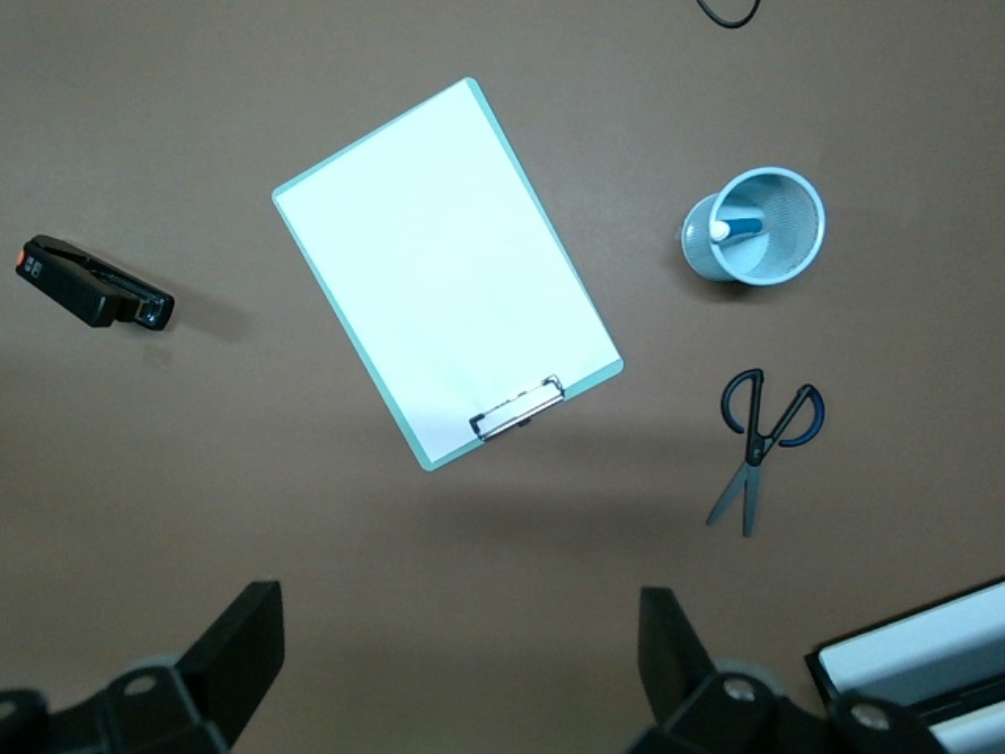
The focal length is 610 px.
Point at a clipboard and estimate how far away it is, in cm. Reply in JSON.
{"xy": [420, 226], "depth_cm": 57.5}
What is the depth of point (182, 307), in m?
0.596
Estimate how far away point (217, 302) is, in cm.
59.4
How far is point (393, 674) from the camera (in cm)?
63.0
